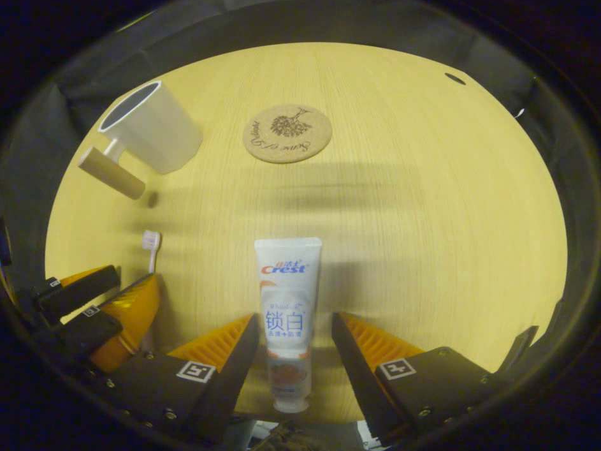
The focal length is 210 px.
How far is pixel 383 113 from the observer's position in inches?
7.42

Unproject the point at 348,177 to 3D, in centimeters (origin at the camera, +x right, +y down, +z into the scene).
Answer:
(4.1, -4.8, 16.9)

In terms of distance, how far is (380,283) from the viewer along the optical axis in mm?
143

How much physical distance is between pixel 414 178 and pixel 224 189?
0.575 ft

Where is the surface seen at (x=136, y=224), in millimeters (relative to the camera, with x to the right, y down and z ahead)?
(-186, -2, 176)

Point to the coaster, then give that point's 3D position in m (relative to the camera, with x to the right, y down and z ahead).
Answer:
(287,133), at (-0.013, -0.102, 0.182)

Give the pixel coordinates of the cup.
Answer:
(152, 126)

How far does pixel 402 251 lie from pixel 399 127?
152 mm

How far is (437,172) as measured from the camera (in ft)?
0.536

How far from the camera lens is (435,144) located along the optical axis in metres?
0.172

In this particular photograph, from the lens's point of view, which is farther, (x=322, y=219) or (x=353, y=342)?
(x=322, y=219)

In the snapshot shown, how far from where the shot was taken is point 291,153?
0.176m

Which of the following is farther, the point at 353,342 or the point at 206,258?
the point at 206,258

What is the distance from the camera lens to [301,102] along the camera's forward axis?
202 millimetres

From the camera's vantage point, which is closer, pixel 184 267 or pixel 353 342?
pixel 353 342

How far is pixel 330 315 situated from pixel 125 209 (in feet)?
0.872

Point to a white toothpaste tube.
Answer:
(289, 302)

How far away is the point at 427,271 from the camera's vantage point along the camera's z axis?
0.464 ft

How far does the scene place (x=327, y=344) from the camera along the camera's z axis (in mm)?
135

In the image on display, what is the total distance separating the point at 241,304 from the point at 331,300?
0.071 metres
